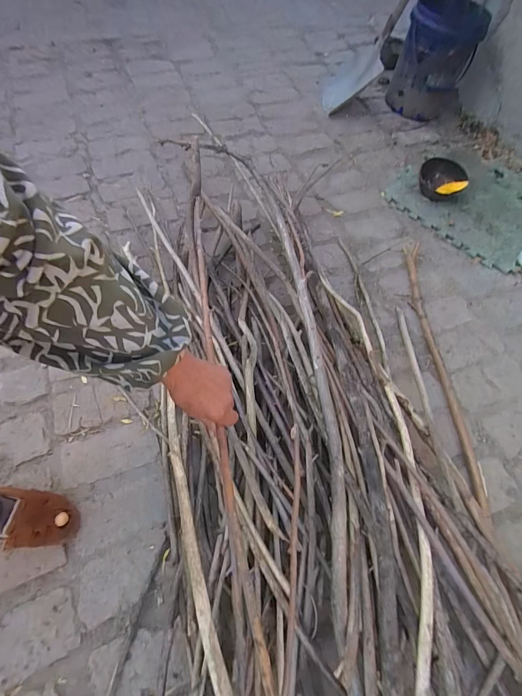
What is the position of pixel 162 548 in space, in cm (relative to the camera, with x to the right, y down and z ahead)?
(-21.4, 43.5, 72.9)

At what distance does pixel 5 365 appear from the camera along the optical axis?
90.1cm

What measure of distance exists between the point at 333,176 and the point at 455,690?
4.814ft

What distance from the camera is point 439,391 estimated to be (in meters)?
0.944

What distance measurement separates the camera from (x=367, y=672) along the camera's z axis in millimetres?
521

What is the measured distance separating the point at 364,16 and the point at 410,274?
1946 millimetres

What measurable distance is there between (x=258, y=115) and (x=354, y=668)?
6.280 ft

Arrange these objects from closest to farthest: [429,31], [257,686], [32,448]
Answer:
[257,686] < [32,448] < [429,31]

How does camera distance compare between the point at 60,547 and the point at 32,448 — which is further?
the point at 32,448

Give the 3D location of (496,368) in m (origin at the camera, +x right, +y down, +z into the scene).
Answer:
(0.690, 0.060, 0.985)

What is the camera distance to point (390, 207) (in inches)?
50.92

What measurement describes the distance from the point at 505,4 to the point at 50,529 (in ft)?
7.750

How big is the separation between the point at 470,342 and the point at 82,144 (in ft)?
5.361

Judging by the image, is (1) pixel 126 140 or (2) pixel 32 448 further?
(1) pixel 126 140

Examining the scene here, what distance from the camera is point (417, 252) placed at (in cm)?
118.5

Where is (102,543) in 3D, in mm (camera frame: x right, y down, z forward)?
(-346, 426, 732)

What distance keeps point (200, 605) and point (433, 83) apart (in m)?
2.009

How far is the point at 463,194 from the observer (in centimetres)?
131.8

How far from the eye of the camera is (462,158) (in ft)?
4.827

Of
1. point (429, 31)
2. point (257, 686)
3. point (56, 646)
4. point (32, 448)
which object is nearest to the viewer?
point (257, 686)

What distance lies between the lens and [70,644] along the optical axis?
0.652 m

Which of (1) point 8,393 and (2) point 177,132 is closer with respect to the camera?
(1) point 8,393

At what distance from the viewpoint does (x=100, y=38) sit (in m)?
1.701
